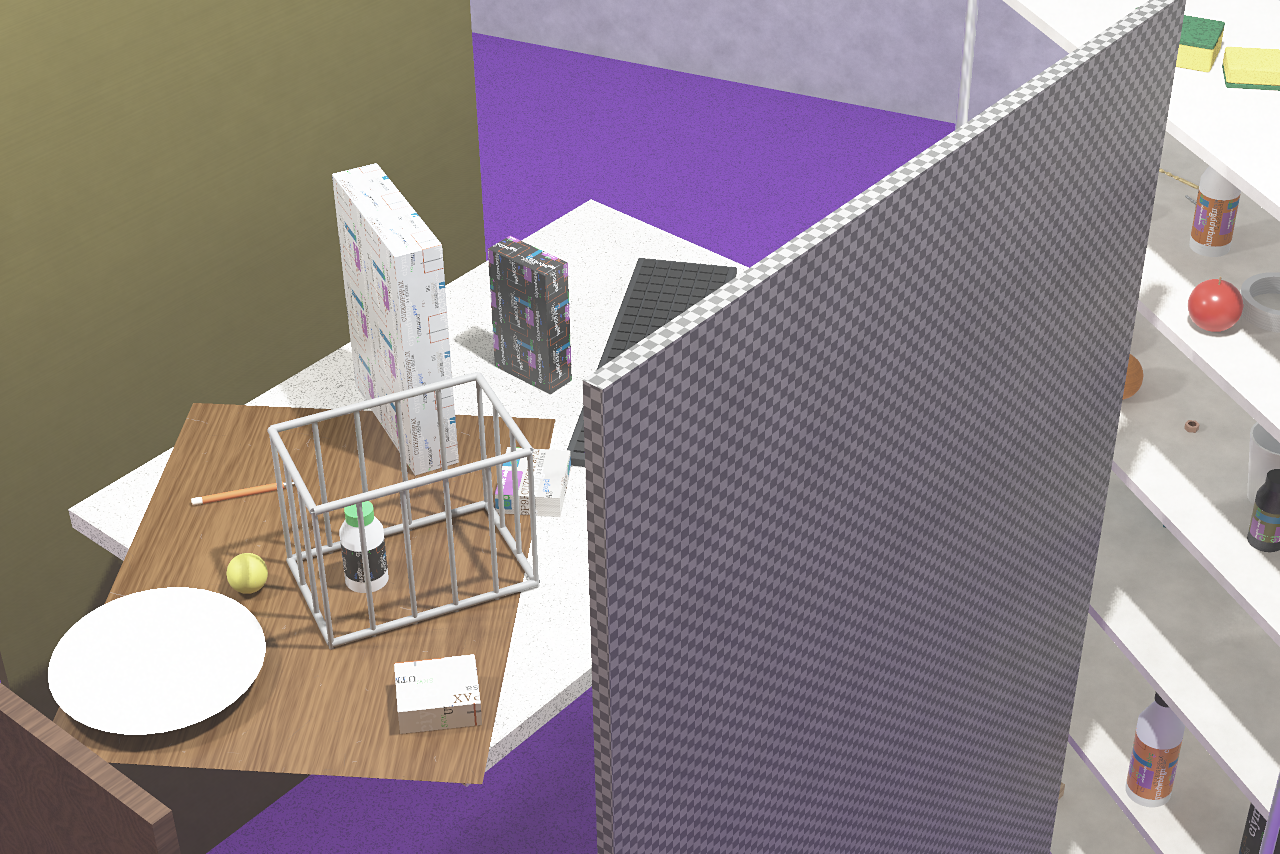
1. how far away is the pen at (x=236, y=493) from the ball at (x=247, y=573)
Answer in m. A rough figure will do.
0.2 m
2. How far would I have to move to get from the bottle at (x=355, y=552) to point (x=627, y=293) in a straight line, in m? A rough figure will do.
0.6 m
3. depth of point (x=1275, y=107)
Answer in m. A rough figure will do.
2.4 m
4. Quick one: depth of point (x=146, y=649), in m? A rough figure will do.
2.1 m
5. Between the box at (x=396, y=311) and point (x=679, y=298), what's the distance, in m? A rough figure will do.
0.5 m
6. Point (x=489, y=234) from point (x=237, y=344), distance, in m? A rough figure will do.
1.8 m
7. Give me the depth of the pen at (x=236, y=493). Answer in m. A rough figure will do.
2.3 m
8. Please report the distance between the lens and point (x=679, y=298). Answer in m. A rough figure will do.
2.6 m
